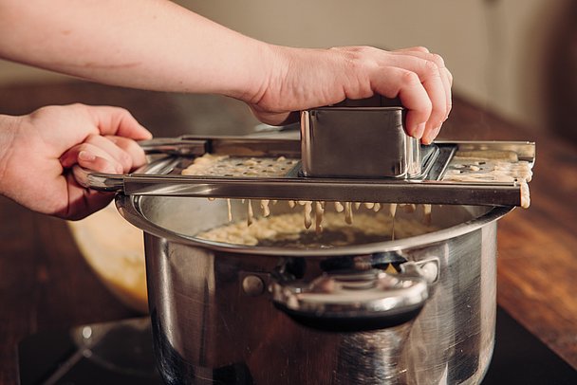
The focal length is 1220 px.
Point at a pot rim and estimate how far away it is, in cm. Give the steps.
Pixel: (371, 247)
Edges: (120, 213), (511, 210)
Span in the image = √((511 − 120)² + (213 − 210)²) = 391 px
Physical span ≈ 24.7 cm
Depth = focal length × physical span / span in the image = 1220 × 24.7 / 391 = 77.1 cm
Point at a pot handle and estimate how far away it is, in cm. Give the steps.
Pixel: (358, 298)
Edges: (276, 305), (436, 279)
Span in the image = √((436 − 276)² + (305 − 279)²) = 162 px
Physical span ≈ 9.6 cm
Depth = focal length × physical span / span in the image = 1220 × 9.6 / 162 = 72.3 cm
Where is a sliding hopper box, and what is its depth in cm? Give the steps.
Pixel: (358, 142)
Edges: (301, 137), (419, 149)
Span in the image = √((419 − 301)² + (149 − 137)²) = 119 px
Physical span ≈ 8.1 cm
Depth = focal length × physical span / span in the image = 1220 × 8.1 / 119 = 83.0 cm
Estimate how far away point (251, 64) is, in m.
0.835
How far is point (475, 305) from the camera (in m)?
0.802
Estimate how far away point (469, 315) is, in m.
0.797
